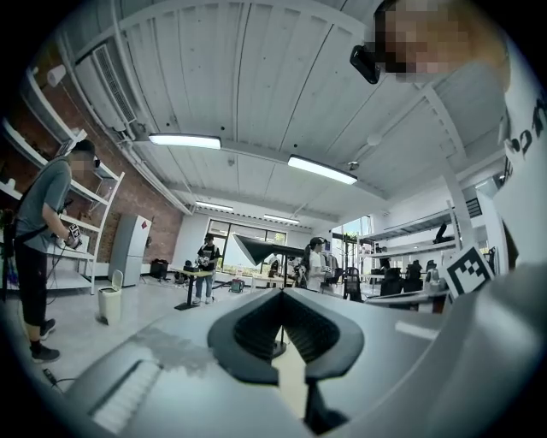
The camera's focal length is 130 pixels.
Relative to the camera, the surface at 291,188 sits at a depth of 2.80 metres.
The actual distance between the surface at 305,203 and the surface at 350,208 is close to 1.28 metres.
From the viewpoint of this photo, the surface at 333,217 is 3.86 metres away.
